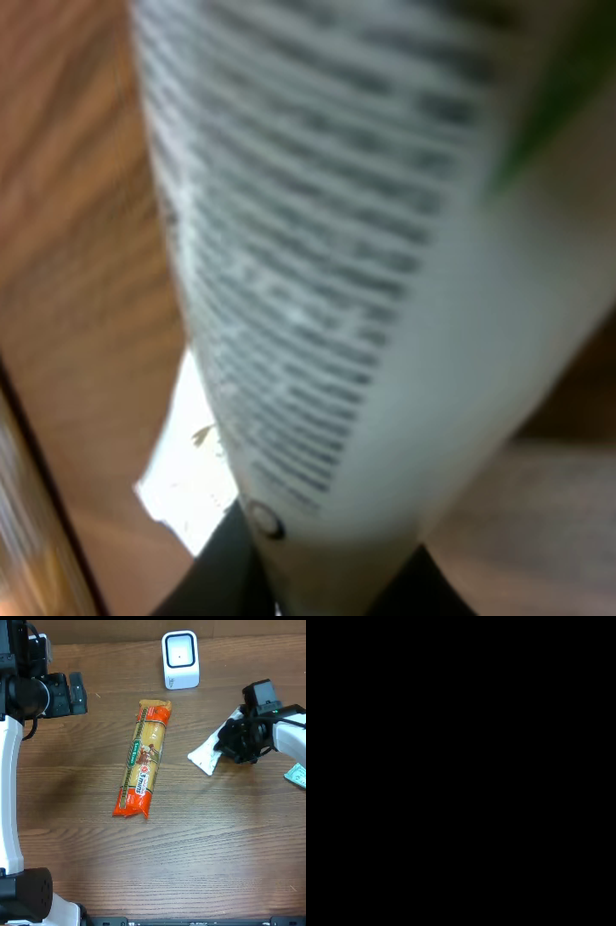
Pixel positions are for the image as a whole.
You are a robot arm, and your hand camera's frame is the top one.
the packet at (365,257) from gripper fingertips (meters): 0.05
